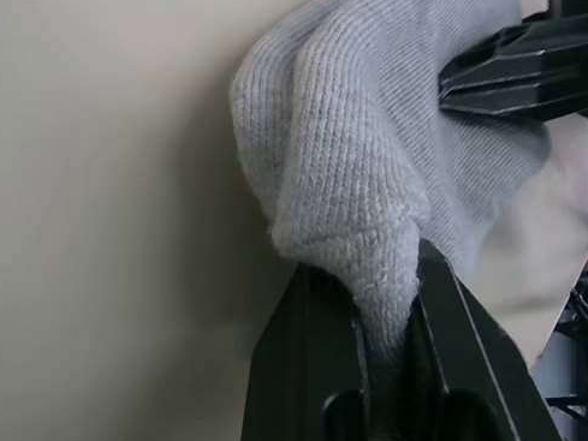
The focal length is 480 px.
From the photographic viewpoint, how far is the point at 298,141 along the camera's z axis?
6.8 centimetres

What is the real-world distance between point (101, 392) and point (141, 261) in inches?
0.81

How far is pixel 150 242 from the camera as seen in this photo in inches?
3.06

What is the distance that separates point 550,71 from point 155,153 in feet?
0.391

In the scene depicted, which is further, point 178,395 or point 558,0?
point 558,0

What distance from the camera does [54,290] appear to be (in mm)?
70

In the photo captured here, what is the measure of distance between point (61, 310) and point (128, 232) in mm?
15

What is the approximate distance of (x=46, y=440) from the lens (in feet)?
0.229

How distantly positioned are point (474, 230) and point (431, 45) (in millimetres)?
55

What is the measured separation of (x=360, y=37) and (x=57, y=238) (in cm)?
5.9

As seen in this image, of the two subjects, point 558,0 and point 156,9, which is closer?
point 156,9

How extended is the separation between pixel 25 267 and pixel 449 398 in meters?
0.060

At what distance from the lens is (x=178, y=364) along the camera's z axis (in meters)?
0.080

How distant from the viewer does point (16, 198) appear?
67 mm

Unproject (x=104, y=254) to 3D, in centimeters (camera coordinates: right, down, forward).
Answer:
(-2.9, 0.5, 7.4)

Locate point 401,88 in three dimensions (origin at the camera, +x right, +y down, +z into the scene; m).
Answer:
(0.024, -0.030, 0.105)

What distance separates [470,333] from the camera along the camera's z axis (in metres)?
0.062

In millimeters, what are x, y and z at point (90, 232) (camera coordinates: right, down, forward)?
(-31, 2, 73)

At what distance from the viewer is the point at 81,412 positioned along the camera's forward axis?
0.072 meters

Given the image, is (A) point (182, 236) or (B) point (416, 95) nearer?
(A) point (182, 236)

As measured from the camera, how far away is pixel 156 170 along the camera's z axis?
3.07 inches

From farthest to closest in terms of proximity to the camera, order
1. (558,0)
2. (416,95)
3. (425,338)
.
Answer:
(558,0) > (416,95) > (425,338)

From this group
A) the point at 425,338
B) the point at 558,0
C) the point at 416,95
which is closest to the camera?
the point at 425,338
